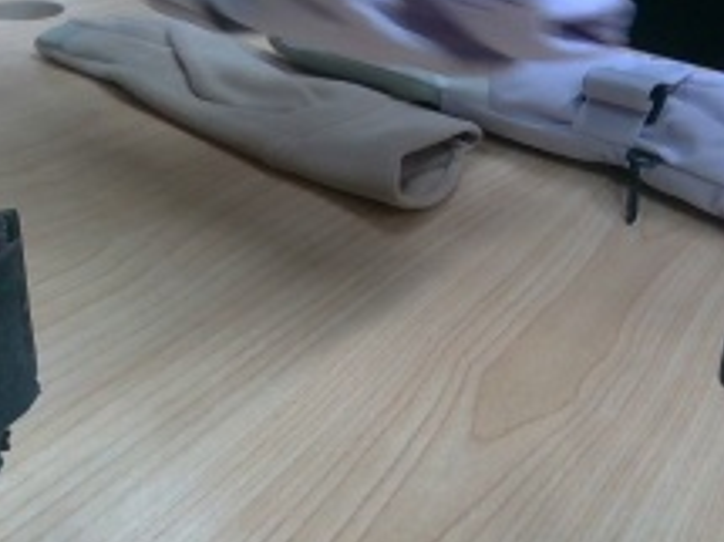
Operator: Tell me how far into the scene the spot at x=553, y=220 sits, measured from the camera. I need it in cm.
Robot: ~27.6 centimeters
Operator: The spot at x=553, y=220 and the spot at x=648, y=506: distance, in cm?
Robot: ~12.7 centimeters
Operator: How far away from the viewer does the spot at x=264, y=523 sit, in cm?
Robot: ~15.5 centimeters
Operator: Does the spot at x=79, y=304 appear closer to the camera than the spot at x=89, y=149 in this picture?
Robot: yes
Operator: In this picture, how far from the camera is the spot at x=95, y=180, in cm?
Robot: ~26.7 centimeters
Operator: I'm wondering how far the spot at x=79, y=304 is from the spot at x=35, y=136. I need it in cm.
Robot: ~12.1 centimeters
